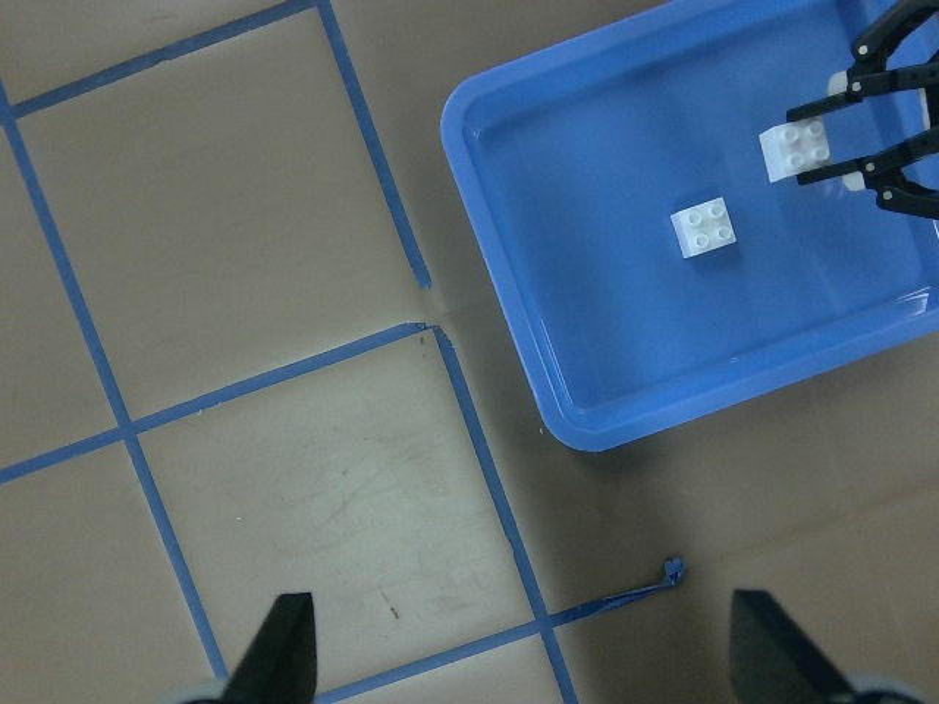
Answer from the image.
### Along the line the hand is pointing, how far ahead of the fingertips does the block located at (702,226) lie? [centimetres]
approximately 32.0 centimetres

### what in-plane offset gets the end effector aligned with the block located at (702,226) in the wrist cam view
[centimetres]
14.1 centimetres to the right; 11.0 centimetres up

